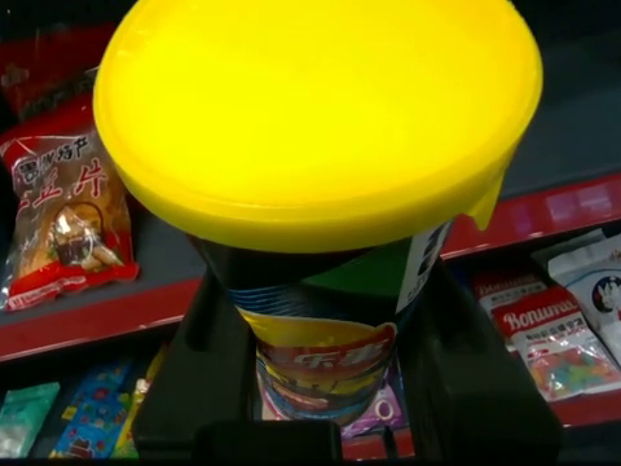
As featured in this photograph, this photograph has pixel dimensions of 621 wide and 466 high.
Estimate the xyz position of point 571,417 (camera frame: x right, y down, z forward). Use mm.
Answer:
(387, 275, 636)

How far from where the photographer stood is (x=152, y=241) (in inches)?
19.58

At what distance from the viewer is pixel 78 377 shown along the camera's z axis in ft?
2.973

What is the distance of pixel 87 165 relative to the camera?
19.56 inches

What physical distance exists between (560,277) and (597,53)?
1.175 feet

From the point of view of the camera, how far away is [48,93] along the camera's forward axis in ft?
1.843

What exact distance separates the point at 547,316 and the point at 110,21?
789mm

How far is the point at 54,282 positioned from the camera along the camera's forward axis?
1.539ft

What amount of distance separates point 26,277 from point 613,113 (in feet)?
2.190

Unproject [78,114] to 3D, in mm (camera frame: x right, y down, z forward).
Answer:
(-299, -152, 528)

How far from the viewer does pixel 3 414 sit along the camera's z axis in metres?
0.867

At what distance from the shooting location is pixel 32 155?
0.524 meters

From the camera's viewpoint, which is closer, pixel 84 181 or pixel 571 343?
pixel 84 181

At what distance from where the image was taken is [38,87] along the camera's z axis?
0.563 meters

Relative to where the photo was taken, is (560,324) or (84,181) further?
(560,324)

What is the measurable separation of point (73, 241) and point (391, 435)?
1.759ft

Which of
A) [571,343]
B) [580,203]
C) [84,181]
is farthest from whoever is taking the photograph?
[571,343]

